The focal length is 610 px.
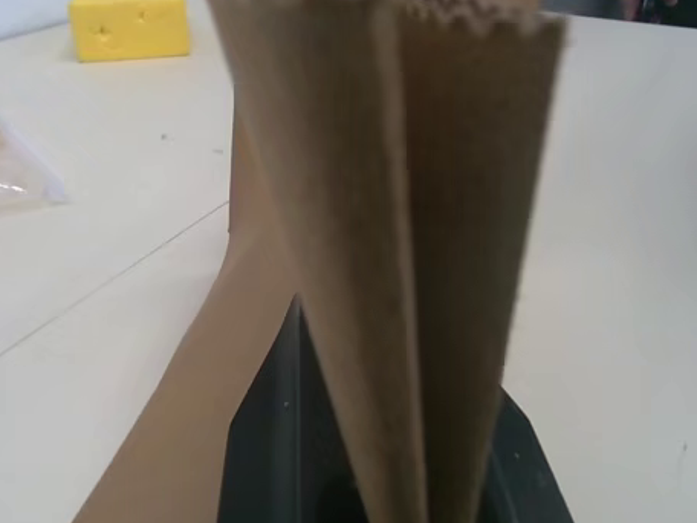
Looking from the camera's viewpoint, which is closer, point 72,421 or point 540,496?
point 540,496

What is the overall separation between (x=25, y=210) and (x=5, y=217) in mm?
11

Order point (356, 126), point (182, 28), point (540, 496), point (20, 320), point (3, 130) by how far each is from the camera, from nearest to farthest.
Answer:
point (356, 126) < point (540, 496) < point (20, 320) < point (3, 130) < point (182, 28)

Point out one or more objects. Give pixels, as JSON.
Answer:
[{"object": "paper bag", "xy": [401, 182]}]

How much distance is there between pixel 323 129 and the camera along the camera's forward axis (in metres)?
0.043

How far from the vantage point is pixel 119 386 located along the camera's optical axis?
0.215 meters

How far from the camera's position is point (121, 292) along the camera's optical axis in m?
0.257

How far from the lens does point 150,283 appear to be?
0.263 m

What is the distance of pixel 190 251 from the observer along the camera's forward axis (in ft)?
0.927

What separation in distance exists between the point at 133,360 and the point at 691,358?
210mm

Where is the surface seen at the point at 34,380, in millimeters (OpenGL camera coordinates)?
(-116, -44, -216)

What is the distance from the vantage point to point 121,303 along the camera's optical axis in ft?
0.825

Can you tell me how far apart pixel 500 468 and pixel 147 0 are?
20.34 inches

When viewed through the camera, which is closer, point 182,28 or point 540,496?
point 540,496

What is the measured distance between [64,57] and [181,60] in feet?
0.358

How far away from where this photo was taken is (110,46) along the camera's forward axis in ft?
1.629

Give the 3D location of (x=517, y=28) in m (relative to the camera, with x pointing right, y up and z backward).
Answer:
(0.011, 0.015, -0.040)

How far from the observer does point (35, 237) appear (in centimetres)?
28.9
